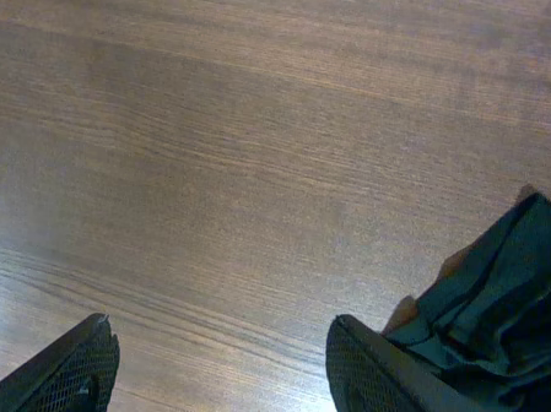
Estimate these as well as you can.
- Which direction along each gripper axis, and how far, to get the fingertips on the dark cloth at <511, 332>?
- right by 9.9 inches, down by 7.2 inches, forward by 7.5 inches
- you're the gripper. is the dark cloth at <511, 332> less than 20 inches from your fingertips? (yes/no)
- yes
